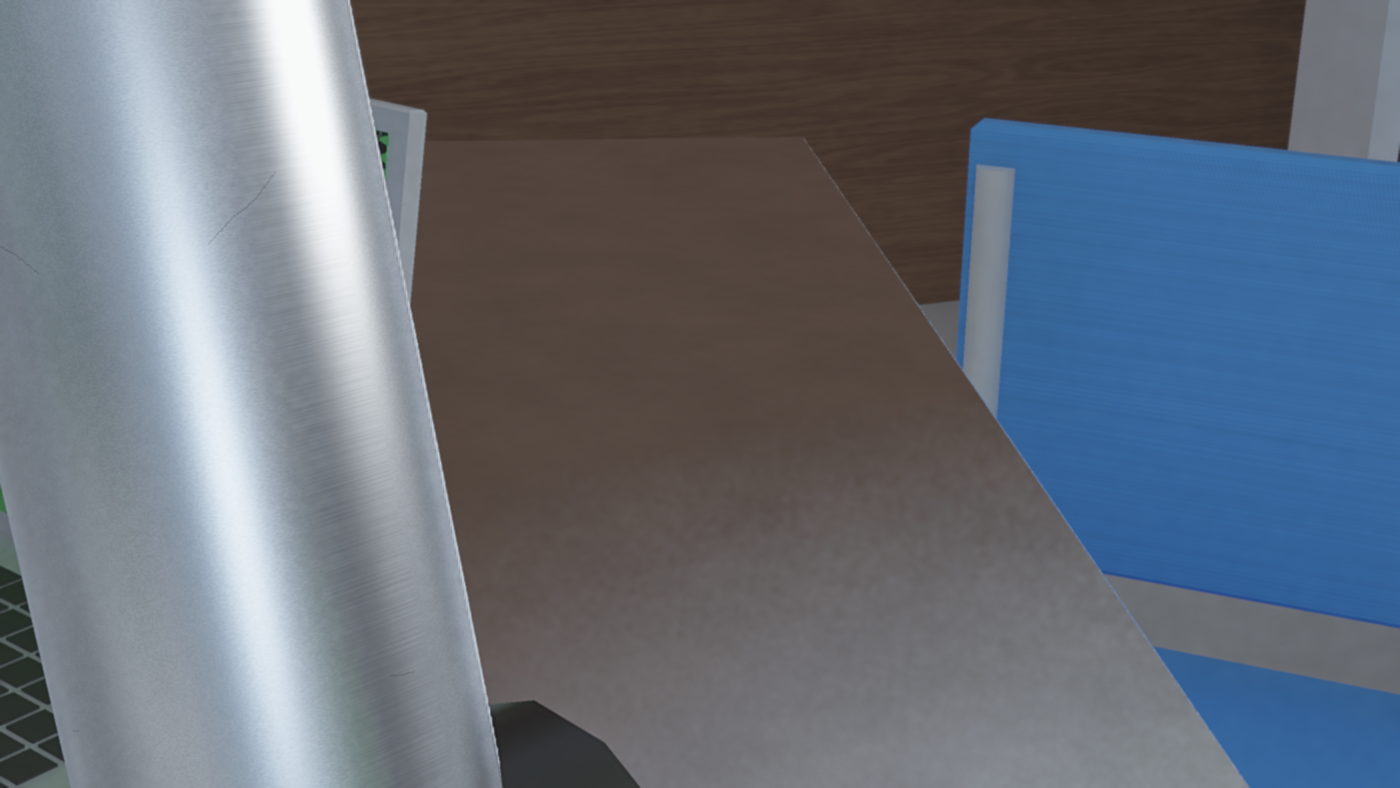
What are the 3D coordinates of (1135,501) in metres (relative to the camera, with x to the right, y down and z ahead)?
(0.319, 0.079, 1.482)

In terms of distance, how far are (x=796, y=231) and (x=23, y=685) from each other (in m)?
0.717

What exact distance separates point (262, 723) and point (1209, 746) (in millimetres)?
484

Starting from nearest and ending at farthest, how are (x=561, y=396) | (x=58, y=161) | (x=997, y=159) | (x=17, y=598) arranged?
(x=58, y=161) → (x=17, y=598) → (x=561, y=396) → (x=997, y=159)

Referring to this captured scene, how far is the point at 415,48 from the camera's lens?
3230 millimetres

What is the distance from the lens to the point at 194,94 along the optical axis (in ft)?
1.034

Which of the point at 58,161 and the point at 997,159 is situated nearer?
the point at 58,161

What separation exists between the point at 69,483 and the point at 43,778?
0.388m

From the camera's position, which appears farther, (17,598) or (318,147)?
(17,598)

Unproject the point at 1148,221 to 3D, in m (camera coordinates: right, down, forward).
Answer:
(0.313, -0.120, 1.411)

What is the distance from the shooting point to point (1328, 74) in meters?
2.824

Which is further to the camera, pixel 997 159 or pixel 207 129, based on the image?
pixel 997 159

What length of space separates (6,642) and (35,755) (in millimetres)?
90

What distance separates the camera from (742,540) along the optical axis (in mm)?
890

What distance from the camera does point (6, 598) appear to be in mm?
797

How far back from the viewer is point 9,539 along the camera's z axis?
85.0 cm

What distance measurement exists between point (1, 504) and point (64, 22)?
590 millimetres

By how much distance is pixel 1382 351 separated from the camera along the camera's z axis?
4.518 ft

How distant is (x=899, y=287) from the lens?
1.235 m

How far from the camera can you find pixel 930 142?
3652 mm

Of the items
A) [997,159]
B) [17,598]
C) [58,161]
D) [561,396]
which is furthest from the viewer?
[997,159]

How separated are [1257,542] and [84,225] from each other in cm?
125.2

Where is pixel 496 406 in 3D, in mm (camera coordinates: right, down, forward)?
(-104, 6, 1036)
